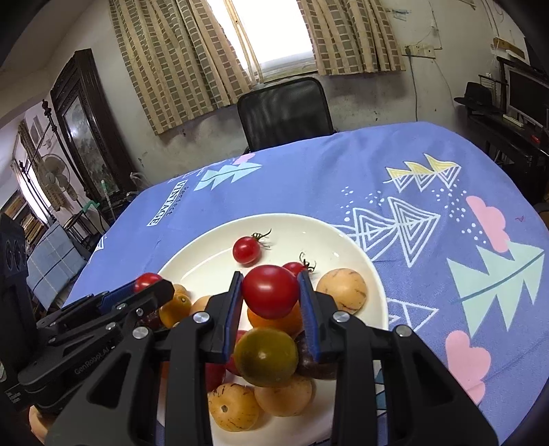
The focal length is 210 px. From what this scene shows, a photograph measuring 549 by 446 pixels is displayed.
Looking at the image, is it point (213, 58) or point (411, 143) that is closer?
point (411, 143)

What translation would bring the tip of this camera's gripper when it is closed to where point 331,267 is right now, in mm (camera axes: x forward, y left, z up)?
(66, -56, -6)

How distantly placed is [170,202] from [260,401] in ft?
1.503

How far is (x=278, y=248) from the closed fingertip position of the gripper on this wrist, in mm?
110

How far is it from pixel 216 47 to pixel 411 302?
1.243 metres

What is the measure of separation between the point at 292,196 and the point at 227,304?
0.257 meters

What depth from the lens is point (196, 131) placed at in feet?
3.957

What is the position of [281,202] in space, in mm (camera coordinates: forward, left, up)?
(322, -15, 33)

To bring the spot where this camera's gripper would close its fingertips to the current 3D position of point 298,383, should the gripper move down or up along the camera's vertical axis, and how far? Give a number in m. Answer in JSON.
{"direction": "down", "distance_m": 0.069}

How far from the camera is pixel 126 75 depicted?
0.890 meters

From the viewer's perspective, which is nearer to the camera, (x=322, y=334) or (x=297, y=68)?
(x=322, y=334)

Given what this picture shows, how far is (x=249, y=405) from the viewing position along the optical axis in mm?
105

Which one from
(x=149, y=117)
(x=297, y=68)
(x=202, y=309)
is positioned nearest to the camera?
(x=202, y=309)

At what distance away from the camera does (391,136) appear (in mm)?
351

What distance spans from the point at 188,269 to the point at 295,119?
2.873ft

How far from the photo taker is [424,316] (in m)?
0.136

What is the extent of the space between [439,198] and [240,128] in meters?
1.181

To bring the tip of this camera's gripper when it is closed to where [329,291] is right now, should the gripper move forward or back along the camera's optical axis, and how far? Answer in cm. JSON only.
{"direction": "forward", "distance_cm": 2.2}

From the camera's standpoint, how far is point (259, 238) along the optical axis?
0.801 feet

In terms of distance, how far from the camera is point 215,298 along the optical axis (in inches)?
3.67

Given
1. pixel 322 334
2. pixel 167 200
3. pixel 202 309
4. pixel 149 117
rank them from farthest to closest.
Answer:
pixel 149 117 → pixel 167 200 → pixel 202 309 → pixel 322 334

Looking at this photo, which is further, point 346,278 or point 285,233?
point 285,233

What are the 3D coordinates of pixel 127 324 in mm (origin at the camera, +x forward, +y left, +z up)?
(93, 86, -60)

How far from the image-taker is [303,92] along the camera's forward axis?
82.7cm

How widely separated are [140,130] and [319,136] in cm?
122.2

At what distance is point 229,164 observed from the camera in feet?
1.586

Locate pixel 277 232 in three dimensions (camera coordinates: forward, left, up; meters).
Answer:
(0.244, -0.006, -0.009)
